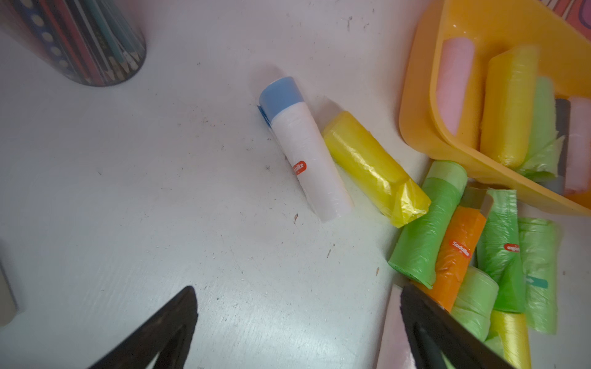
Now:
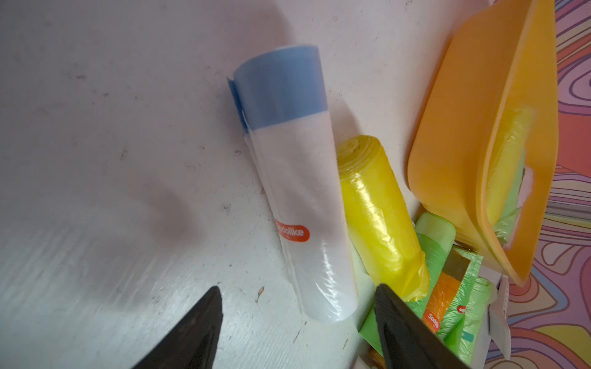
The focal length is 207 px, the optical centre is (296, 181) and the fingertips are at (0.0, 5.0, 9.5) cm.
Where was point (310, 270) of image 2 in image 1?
[313, 187]
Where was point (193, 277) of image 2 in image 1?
[256, 204]
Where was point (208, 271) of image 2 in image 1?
[263, 202]
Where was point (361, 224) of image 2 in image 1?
[349, 163]
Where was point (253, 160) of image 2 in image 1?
[277, 141]
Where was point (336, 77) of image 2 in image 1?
[320, 87]
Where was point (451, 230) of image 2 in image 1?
[456, 168]
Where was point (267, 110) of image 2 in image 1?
[273, 112]
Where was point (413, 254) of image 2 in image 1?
[397, 178]
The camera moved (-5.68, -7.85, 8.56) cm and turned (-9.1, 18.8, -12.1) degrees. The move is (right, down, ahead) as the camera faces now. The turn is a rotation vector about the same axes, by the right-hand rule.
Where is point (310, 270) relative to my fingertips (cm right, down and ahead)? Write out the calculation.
Same point in image 1: (313, 187)
Lens distortion: small
Corrected for the turn = (313, 187) rotated by (9.1, -18.8, 12.1) degrees = (246, 150)
Disparity in y = 150 - 270 = -120 px
Pixels from centre = 150 - 181 = -31 px
Depth = (focal length · move down - pixels from centre · move ahead) / disparity = (207 · (-7.85) - (-31) · 8.56) / (-120) = (-1624.95 - (-265.36)) / (-120) = -1359.59 / (-120) = 11.3 cm
Right of the camera ≈ 0.8 cm
Down from the camera ≈ 4.6 cm
Offset = (right, down, depth) - fingertips = (0.8, 4.6, 11.3) - (0.0, 5.0, 9.5) = (0.8, -0.4, 1.8) cm
Between the fingers? no
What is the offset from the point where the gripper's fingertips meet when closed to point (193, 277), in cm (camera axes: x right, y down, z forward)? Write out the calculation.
Same point in image 1: (256, 204)
Lens distortion: small
Corrected for the turn = (256, 204) rotated by (9.1, -18.8, 12.1) degrees = (177, 154)
Disparity in y = 154 - 277 = -123 px
Pixels from centre = 154 - 181 = -27 px
Depth = (focal length · move down - pixels from centre · move ahead) / disparity = (207 · (-7.85) - (-27) · 8.56) / (-123) = (-1624.95 - (-231.12)) / (-123) = -1393.83 / (-123) = 11.3 cm
Right of the camera ≈ -5.6 cm
Down from the camera ≈ 4.9 cm
Offset = (right, down, depth) - fingertips = (-5.6, 4.9, 11.3) - (0.0, 5.0, 9.5) = (-5.6, -0.1, 1.8) cm
Between the fingers? no
